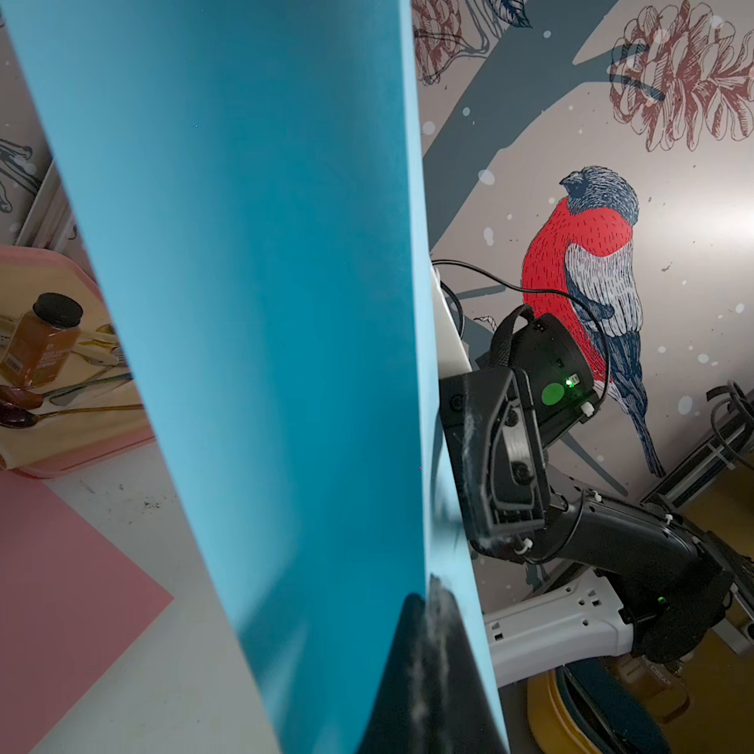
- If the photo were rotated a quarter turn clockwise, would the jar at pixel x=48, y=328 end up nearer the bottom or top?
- Top
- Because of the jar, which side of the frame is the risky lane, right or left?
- Left
